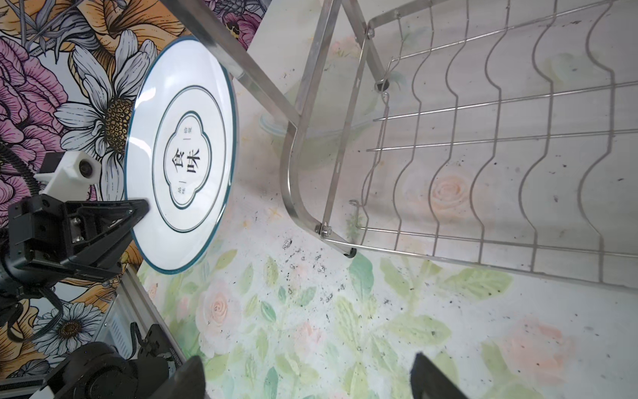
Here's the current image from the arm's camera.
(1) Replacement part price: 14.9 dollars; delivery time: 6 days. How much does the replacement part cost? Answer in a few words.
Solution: 14.9 dollars
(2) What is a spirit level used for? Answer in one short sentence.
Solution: It shows whether a surface is perfectly horizontal or vertical.
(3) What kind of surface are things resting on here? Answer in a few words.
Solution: A pale, floral-patterned surface
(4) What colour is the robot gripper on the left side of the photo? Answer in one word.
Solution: Black
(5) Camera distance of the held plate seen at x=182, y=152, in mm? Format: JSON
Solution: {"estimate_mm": 245}
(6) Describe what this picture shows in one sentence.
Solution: A robot gripper holds a white plate with a blue-green rim beside a metal wire rack.
